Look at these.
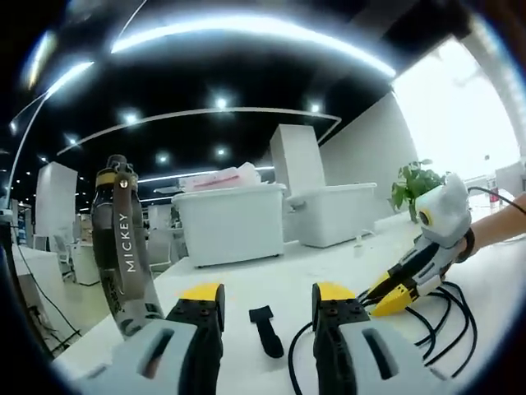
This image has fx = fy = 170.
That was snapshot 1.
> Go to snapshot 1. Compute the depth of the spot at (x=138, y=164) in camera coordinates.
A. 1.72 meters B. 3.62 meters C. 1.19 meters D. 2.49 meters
B
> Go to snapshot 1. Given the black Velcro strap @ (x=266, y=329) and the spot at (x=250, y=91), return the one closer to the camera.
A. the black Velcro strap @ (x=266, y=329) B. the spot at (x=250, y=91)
A
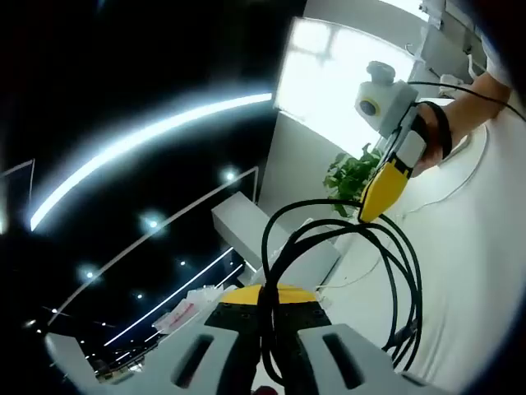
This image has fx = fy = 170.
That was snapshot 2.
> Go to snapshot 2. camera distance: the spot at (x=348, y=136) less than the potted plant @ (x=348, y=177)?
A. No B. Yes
A
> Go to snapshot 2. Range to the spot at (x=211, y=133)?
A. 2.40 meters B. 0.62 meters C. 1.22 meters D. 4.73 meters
A
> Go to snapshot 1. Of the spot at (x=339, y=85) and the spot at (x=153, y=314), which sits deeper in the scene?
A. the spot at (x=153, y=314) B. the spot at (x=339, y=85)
B
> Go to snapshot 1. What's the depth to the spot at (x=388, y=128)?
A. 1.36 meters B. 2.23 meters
B
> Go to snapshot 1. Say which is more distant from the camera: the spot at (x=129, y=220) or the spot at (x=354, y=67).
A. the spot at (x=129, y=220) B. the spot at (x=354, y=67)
B
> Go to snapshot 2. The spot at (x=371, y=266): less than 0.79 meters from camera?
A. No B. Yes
B
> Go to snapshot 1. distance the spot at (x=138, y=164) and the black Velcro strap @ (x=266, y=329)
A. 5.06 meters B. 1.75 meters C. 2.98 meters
A
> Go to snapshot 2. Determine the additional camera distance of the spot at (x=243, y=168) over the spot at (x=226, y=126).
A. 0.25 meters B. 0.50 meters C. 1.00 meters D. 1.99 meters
C
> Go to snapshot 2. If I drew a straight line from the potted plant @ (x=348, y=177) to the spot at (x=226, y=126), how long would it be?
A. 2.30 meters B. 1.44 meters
A
